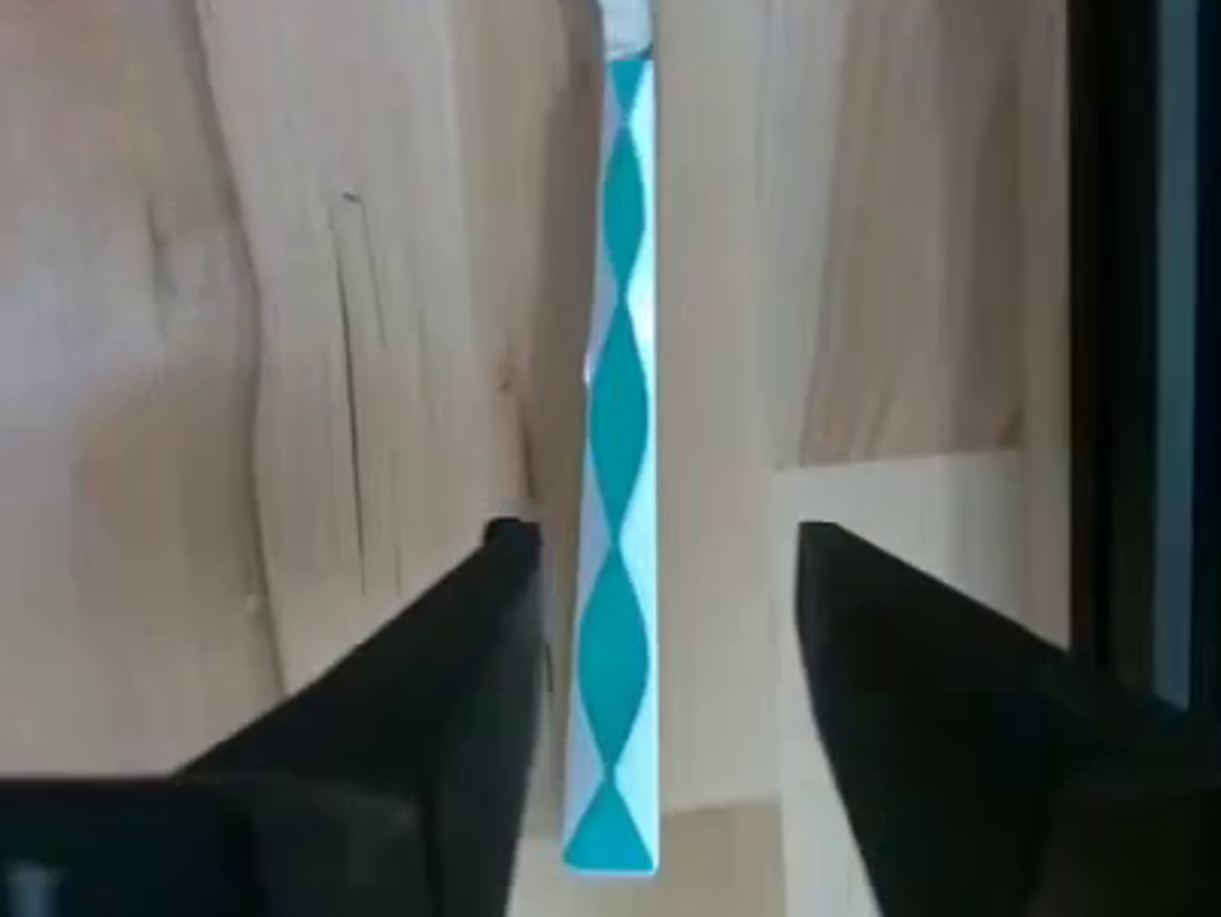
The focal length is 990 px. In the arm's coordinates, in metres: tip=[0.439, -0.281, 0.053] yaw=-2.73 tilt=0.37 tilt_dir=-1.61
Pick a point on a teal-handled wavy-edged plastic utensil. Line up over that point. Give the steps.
Teal-handled wavy-edged plastic utensil: at (618, 444)
Where the gripper would land: (627, 524)
Error right in the picture ≈ -0.001 m
Error up in the picture ≈ 0.012 m
Picture right, in the arm's axes = (cos(yaw), sin(yaw)) = (cos(-2.73), sin(-2.73)) = (-0.916, -0.400)
Picture up, in the arm's axes = (-sin(yaw), cos(yaw)) = (0.400, -0.916)
Move = error right × picture right + error up × picture up = -0.001 × (-0.916, -0.400) + 0.012 × (0.400, -0.916) = (0.006, -0.011) m
Target = tip + move = (0.439, -0.281) + (0.006, -0.011) = (0.445, -0.292) m
Distance to move = √(0.006² + (-0.011)²) = 0.013 m
Lined up to begin with (within 0.02 m)? 0.013 < 0.02, so yes
